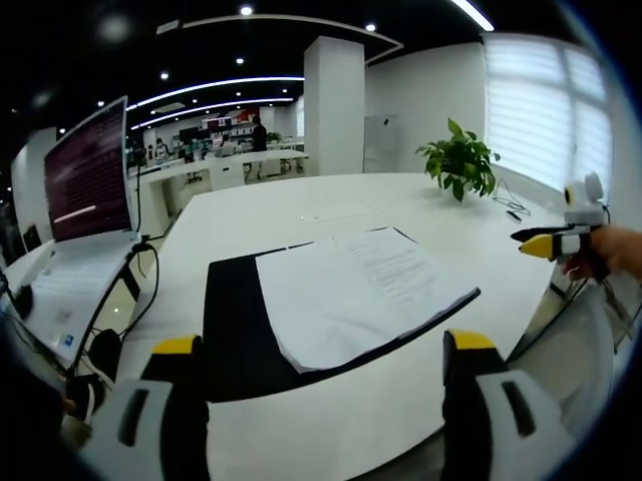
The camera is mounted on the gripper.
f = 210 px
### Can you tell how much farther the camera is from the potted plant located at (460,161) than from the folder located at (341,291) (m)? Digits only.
0.380

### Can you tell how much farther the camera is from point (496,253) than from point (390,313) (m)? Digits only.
0.153

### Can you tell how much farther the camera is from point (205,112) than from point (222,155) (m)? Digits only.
1.827

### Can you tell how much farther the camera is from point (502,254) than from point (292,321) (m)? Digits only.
0.148

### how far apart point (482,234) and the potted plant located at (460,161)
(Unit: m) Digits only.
0.379

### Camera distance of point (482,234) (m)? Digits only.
0.549

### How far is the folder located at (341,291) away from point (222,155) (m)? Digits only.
3.812

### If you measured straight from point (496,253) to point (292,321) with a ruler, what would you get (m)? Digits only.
0.562

